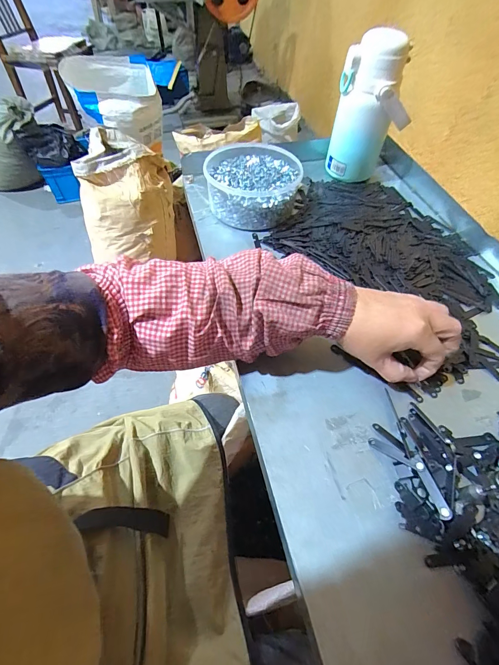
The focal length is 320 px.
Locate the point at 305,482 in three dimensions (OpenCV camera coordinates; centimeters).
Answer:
(5.1, 13.7, 29.6)

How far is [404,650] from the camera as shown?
0.24 metres

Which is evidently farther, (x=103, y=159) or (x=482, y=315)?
(x=103, y=159)

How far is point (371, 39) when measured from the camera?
46.1cm

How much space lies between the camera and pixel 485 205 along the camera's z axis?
1232 mm

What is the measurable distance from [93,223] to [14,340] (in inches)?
40.79

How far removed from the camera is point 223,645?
1.326 ft

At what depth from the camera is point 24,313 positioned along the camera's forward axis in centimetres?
22.4

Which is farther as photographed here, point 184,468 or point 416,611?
point 184,468

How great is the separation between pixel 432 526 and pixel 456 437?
9.5 centimetres

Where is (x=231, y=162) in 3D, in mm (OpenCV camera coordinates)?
(-30, -276, 524)

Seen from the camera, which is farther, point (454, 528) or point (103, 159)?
point (103, 159)

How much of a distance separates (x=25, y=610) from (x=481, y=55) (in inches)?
71.26

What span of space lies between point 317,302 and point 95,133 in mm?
1216

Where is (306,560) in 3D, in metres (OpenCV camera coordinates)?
(0.046, 0.184, 0.261)

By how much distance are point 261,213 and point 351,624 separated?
1.548ft

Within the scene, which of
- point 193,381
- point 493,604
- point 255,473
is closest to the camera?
point 493,604

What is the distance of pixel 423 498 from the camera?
274mm

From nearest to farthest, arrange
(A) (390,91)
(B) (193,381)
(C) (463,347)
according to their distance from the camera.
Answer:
(C) (463,347), (A) (390,91), (B) (193,381)

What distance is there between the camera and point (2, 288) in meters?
0.23

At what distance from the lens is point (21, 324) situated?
8.74 inches

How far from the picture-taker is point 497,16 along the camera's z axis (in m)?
1.09

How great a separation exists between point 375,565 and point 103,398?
46.04 inches
